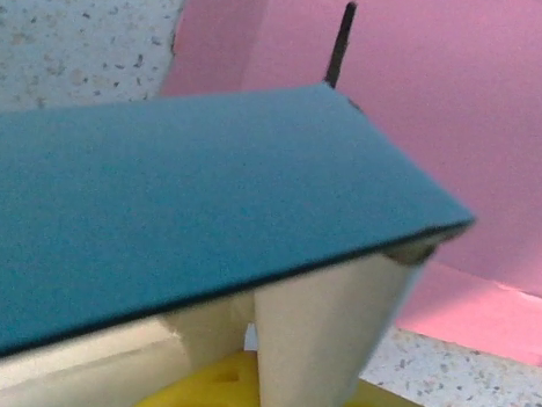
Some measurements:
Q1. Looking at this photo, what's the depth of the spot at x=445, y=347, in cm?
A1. The camera is 17.4 cm from the spot at x=445, y=347.

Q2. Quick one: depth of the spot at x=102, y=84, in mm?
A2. Looks like 150 mm.

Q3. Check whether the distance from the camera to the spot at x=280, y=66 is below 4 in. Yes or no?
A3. No.

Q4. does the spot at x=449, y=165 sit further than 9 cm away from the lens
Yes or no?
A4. Yes.

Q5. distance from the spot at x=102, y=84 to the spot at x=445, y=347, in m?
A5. My estimate is 0.158 m.

